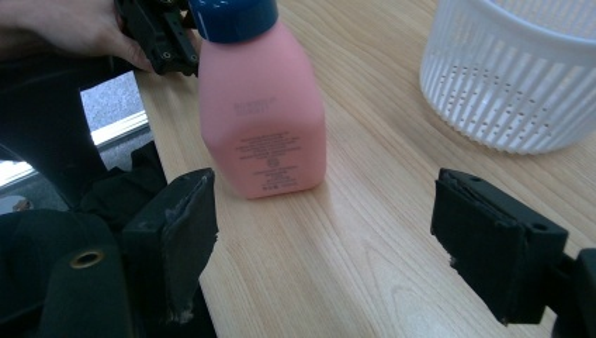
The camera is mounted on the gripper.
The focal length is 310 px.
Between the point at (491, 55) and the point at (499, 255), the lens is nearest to the point at (499, 255).
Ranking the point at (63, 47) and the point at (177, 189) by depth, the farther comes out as the point at (63, 47).
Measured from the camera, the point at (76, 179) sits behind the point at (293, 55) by 26.8 cm.
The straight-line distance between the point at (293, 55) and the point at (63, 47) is 24.2 cm.
